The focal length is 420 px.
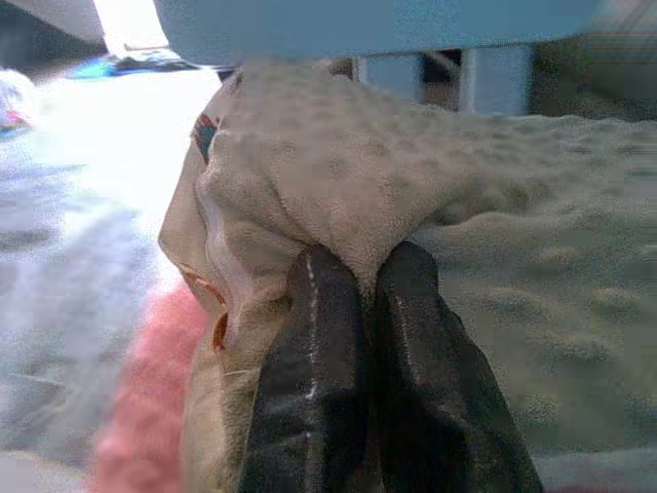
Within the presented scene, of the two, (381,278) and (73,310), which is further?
(73,310)

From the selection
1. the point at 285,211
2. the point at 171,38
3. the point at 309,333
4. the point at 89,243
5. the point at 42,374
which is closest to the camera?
the point at 309,333

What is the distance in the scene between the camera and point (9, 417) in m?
0.597

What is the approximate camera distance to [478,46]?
30.6cm

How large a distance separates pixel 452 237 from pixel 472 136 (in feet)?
0.284

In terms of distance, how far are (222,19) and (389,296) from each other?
26.5 centimetres

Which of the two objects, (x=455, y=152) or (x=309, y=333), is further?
(x=455, y=152)

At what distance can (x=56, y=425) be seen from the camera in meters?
0.582

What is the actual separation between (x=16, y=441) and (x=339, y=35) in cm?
65.8

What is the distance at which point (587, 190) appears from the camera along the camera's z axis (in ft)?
0.459

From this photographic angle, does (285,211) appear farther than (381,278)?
Yes

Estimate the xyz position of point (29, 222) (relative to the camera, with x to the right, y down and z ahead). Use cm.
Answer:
(-74.7, -6.0, 101.9)

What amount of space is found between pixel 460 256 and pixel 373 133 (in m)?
0.060

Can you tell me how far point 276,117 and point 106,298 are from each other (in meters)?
0.763

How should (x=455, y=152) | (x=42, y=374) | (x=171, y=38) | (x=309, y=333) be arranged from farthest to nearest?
(x=42, y=374) > (x=171, y=38) > (x=455, y=152) > (x=309, y=333)

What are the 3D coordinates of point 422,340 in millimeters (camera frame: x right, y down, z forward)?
(14, 14, 65)

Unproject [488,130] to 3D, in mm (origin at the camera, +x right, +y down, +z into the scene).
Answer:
(68, -51, 185)

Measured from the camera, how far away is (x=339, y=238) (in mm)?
93

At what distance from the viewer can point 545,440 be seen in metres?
0.080

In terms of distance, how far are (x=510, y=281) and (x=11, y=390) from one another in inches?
30.71

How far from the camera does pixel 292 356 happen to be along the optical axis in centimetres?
6.3

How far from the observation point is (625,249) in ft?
0.358

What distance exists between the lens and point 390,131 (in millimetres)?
147
